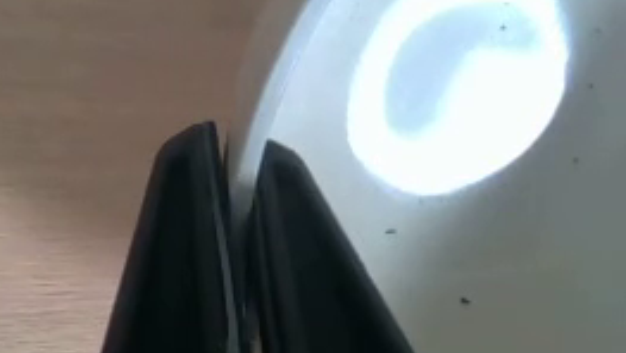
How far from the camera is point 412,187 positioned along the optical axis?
174mm

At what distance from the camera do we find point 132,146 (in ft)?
0.59

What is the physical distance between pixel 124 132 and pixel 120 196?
0.01 meters

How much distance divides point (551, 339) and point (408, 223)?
0.128 ft

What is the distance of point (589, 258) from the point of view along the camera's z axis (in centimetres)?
18.2

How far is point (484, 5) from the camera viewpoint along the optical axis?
16.5 centimetres

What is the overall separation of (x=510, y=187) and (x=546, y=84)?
0.02 m

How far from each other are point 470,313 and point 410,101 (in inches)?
1.86

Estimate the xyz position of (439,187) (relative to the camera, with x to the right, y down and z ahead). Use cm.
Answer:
(2.7, 0.2, 17.7)

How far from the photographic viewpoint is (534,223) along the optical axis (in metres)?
0.18

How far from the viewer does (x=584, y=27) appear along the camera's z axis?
0.17 metres

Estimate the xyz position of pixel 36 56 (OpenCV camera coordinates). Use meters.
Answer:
(-0.062, -0.027, 0.168)

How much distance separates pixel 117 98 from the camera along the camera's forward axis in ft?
0.59

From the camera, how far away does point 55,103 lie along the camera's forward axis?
0.17 m

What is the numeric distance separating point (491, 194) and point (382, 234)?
1.11 inches

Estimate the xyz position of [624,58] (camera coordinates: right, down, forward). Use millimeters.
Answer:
(65, -25, 179)

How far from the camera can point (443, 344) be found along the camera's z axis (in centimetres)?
17.0
